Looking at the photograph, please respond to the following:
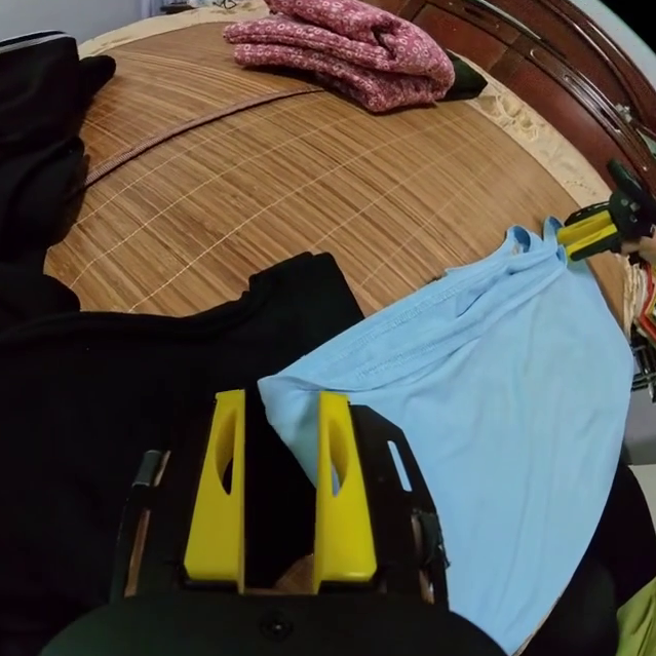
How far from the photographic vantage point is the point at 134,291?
0.213 meters

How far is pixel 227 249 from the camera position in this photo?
25.2 cm

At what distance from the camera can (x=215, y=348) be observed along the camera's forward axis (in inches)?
7.53

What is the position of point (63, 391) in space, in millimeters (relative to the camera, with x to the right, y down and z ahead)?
(-129, 24, 100)

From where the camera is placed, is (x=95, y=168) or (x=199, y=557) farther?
(x=95, y=168)

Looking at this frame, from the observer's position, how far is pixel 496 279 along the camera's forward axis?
1.020ft

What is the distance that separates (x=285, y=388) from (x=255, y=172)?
0.250 metres

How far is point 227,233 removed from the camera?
0.851ft

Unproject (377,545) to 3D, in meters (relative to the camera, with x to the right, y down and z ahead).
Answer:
(0.015, 0.052, 0.058)

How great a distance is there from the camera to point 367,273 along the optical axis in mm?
285

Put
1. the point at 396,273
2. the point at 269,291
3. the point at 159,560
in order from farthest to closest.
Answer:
the point at 396,273 → the point at 269,291 → the point at 159,560

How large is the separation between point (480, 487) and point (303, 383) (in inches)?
7.41

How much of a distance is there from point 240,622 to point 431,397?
0.722 ft

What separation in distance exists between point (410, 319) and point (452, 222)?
0.203 m

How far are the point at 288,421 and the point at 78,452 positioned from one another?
0.126m

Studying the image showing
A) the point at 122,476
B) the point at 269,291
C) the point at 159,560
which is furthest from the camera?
the point at 269,291

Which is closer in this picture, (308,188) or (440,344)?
(440,344)

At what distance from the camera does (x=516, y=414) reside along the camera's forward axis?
26.2 cm

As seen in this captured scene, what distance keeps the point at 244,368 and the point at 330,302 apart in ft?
0.288

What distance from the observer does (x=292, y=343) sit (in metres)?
0.218

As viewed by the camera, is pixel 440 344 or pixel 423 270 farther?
pixel 423 270

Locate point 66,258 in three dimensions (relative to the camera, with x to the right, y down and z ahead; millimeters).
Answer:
(-243, -86, 206)

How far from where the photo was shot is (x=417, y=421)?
8.47 inches
